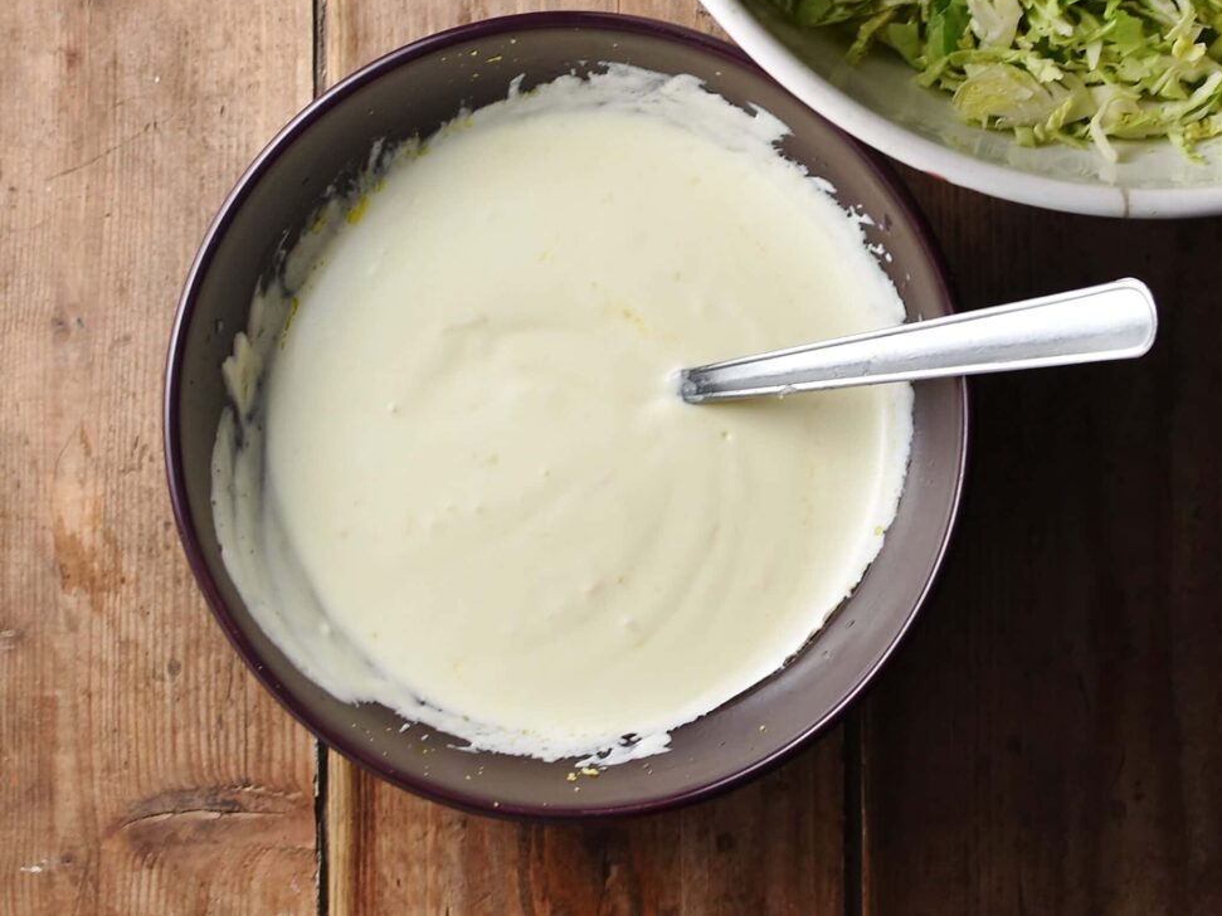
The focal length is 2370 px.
Between the purple bowl @ (424, 108) and the dark purple bowl rim @ (194, 295), the distance is six centimetres.
Seen from the camera, the dark purple bowl rim @ (194, 295) lies at a depth of forty-seven centimetres.
Along the camera's viewing axis, the spot at pixel (763, 520) is forty-nine centimetres out.
From the viewpoint of this photo, the purple bowl @ (424, 108) is forty-nine centimetres away.
